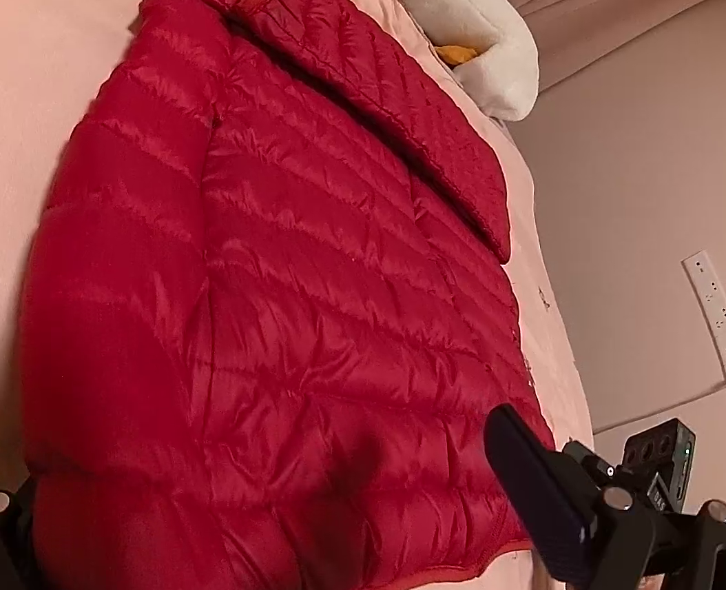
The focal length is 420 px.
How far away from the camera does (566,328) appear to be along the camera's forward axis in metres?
1.242

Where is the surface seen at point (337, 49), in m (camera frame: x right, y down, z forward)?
(-0.014, -0.179, 0.270)

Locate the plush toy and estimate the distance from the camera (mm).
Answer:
[474,27], 743 mm

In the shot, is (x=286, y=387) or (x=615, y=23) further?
(x=615, y=23)

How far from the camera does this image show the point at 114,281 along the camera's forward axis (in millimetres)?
90

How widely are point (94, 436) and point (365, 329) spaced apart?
12.0 centimetres

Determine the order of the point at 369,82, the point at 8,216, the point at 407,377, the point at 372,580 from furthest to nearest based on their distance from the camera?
1. the point at 369,82
2. the point at 407,377
3. the point at 372,580
4. the point at 8,216

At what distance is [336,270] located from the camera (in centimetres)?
18.1

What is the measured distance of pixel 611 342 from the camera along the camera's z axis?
113.4 centimetres

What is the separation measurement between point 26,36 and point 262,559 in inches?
7.50

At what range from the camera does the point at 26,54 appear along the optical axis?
0.092 meters

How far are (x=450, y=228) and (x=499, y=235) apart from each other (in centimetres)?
12.2

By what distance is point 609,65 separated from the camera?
1.348 metres

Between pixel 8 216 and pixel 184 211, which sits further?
pixel 184 211

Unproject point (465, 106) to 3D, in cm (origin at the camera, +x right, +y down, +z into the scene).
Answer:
(21.5, -37.6, 77.6)

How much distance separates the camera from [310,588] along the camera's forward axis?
0.106 meters

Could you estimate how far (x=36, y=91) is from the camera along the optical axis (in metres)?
0.098

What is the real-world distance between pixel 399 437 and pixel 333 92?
22.4 centimetres
